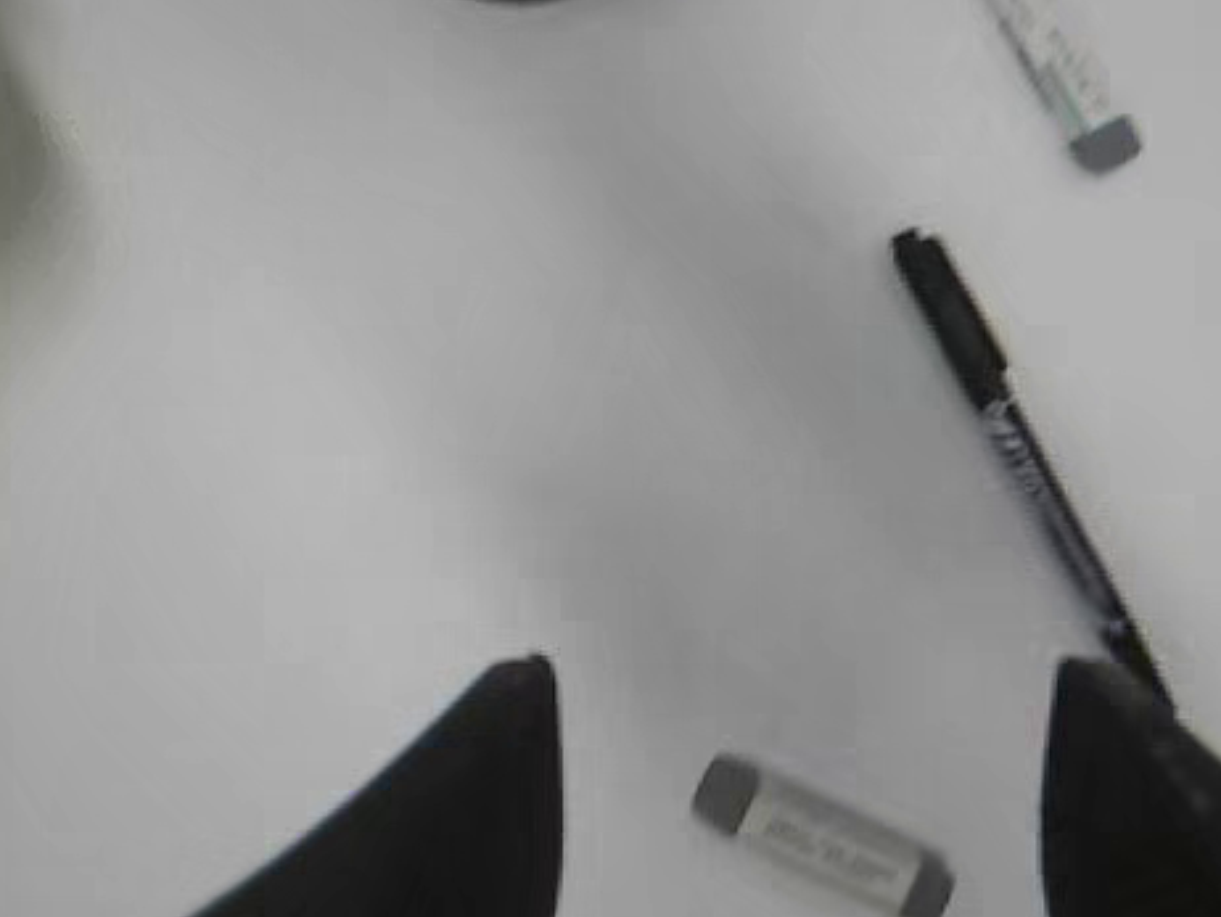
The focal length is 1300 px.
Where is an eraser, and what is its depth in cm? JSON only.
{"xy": [810, 833], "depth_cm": 31.5}
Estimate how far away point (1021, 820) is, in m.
0.33
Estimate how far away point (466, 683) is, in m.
0.31
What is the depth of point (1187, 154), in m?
0.33
